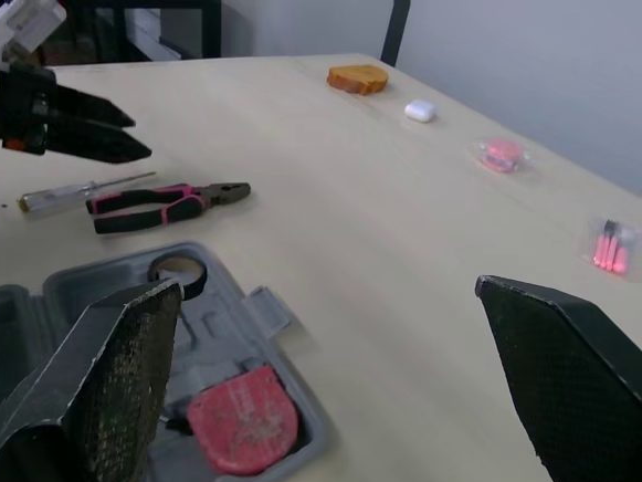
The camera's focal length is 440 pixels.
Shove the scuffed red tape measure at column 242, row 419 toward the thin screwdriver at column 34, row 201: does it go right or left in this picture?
Left
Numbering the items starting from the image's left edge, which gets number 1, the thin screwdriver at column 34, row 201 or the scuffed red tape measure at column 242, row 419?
The thin screwdriver
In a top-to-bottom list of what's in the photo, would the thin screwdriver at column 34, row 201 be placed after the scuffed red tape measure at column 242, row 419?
No
